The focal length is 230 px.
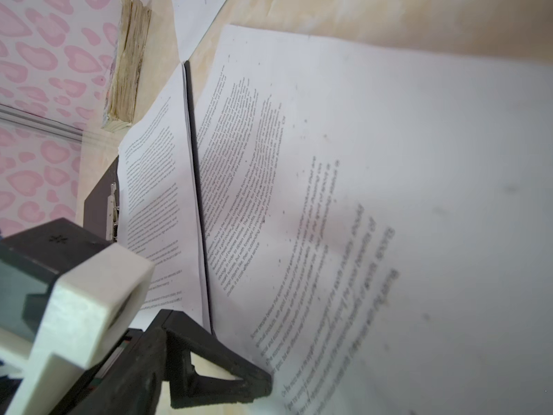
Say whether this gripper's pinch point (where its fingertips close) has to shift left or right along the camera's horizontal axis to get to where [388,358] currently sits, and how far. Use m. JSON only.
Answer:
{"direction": "right", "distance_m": 0.063}

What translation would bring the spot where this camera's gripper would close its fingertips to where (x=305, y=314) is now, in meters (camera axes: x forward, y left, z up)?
(0.051, -0.028, -0.010)

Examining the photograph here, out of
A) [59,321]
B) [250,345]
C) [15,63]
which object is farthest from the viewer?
[15,63]

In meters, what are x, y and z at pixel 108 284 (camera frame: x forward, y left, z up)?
(0.073, 0.057, -0.025)

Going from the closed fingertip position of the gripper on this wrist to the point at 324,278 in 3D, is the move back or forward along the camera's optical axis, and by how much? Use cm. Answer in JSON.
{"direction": "forward", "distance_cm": 4.6}

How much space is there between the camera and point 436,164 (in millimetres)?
114

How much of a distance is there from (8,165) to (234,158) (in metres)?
0.809

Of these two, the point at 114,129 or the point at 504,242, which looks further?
the point at 114,129

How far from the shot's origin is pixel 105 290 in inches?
2.81

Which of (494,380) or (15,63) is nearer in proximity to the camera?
(494,380)

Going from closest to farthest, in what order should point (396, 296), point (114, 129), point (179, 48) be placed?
point (396, 296) < point (179, 48) < point (114, 129)

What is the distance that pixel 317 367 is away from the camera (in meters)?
0.136

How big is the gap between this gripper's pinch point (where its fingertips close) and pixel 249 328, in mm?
83

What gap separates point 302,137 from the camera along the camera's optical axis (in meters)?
0.160

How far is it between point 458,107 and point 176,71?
303 mm

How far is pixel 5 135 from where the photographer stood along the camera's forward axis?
58.5 cm

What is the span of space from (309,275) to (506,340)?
82 mm

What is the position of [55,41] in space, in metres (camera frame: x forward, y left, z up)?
(0.465, 0.489, 0.344)

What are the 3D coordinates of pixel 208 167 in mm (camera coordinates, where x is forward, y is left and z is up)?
(224, 68, 37)

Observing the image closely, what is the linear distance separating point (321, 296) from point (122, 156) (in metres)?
0.393

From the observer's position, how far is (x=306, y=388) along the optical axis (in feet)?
0.452

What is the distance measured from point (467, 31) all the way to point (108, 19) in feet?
2.051

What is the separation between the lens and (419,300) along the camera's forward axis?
11.2 centimetres

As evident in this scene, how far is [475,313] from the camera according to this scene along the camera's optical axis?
101mm

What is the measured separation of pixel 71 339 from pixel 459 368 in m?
0.143

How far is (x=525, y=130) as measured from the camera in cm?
9.9

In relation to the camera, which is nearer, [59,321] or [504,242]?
[59,321]
